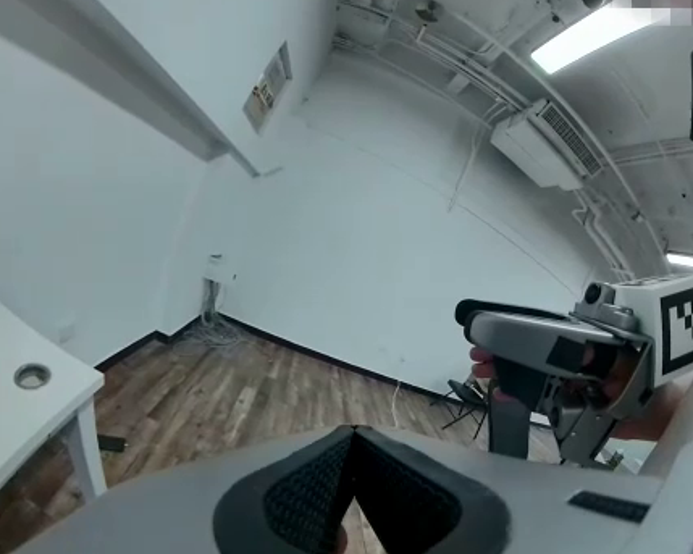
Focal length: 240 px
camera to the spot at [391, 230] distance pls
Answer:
Estimated at 239 cm.
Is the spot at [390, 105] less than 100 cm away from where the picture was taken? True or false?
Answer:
False.
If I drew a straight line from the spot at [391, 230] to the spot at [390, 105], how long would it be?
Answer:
That's roughly 128 cm.
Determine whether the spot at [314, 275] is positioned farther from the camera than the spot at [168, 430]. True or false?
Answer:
True.
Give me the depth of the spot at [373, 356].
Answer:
Roughly 253 cm from the viewpoint.
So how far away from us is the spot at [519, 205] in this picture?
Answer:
The camera is 245 cm from the spot at [519, 205].
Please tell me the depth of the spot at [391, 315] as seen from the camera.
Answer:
The camera is 249 cm from the spot at [391, 315].
